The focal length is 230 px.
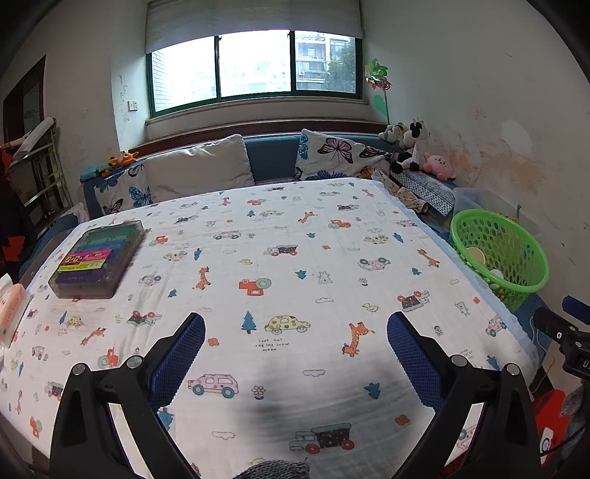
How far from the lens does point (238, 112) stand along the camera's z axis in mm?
1634

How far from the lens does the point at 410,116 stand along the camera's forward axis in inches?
49.69

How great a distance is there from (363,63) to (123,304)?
2.499m

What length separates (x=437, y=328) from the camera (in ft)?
0.768

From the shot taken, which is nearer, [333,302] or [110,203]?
[333,302]

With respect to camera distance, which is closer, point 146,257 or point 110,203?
point 146,257

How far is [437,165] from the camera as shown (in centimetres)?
105.8

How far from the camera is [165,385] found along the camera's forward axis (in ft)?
0.211

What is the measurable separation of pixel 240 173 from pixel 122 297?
100.6cm

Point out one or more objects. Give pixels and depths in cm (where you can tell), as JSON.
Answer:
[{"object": "cartoon-print cloth", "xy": [280, 265], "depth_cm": 34.5}, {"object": "pink pack", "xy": [11, 313]}]

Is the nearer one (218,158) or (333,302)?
(333,302)

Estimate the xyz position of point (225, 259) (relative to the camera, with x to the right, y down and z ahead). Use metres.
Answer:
(-0.113, 0.014, 0.361)

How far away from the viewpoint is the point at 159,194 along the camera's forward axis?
1063 mm

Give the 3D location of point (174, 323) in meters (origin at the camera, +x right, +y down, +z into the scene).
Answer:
(-0.155, 0.094, 0.255)

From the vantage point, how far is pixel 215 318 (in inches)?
10.42

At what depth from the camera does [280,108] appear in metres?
1.683

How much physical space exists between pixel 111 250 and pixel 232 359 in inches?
12.56

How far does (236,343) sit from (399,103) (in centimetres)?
183.9
